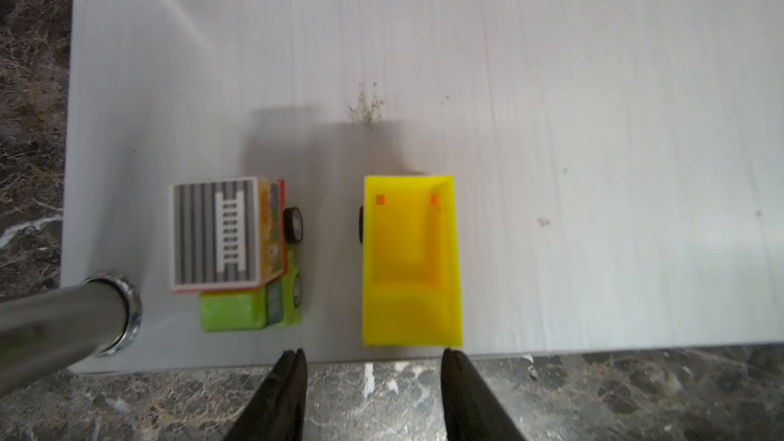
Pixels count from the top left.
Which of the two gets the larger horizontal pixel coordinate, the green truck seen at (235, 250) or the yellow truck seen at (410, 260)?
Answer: The yellow truck
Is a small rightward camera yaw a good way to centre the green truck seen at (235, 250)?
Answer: No
